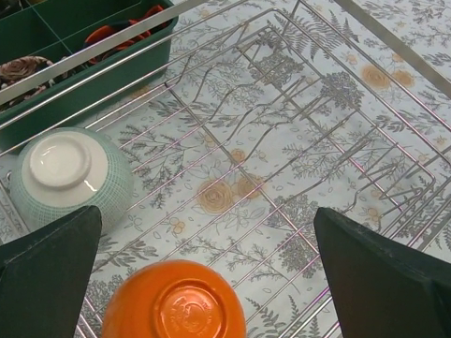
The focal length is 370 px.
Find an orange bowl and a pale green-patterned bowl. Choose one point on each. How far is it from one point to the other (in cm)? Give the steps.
Orange bowl: pixel (173, 328), depth ≈ 24.9 cm
Pale green-patterned bowl: pixel (69, 169), depth ≈ 30.0 cm
Offset in the image plane ≈ 14.1 cm
Depth offset = 30.0 - 24.9 = 5.1 cm
Distance = sqrt(offset in the image plane^2 + depth offset^2) = sqrt(14.1^2 + 5.1^2) = 15.0 cm
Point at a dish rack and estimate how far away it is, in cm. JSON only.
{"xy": [279, 116], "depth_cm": 45.0}
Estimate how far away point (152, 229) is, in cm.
37.2
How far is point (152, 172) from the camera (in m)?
0.399
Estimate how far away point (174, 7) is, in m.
0.353
